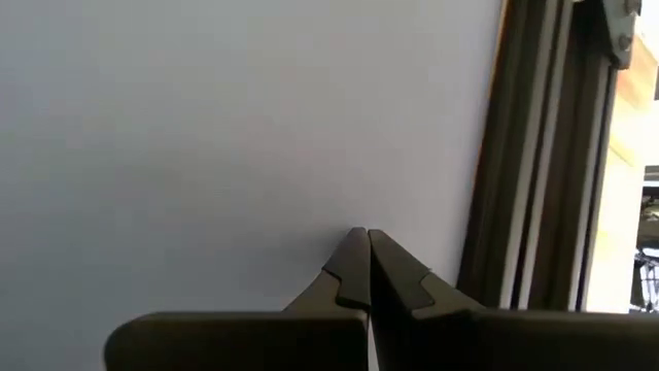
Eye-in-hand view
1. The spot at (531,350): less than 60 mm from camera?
yes
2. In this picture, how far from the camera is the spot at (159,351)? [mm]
35 mm
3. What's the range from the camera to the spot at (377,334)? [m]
0.086 m
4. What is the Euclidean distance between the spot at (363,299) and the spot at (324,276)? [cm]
1.1 cm
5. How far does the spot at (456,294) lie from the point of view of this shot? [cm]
6.4 cm
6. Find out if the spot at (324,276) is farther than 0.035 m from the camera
yes
